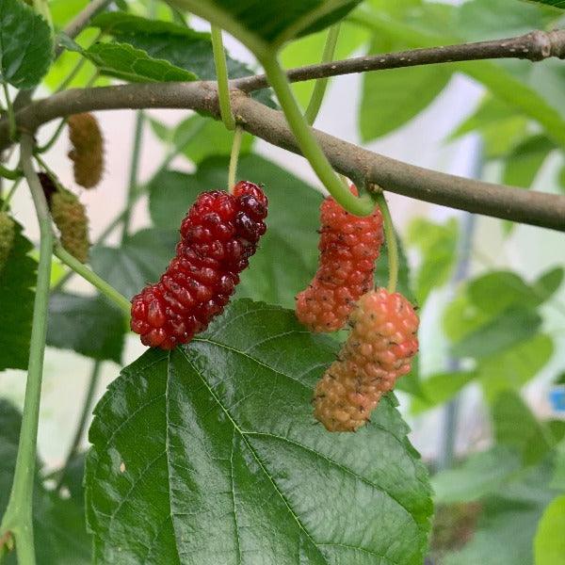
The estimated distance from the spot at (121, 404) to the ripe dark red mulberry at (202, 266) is 3.2 cm.
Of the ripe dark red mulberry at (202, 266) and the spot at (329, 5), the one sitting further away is the ripe dark red mulberry at (202, 266).
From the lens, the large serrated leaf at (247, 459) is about 19.5 cm away.
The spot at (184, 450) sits 19.5 cm from the camera.
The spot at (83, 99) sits 20.8 cm from the camera.
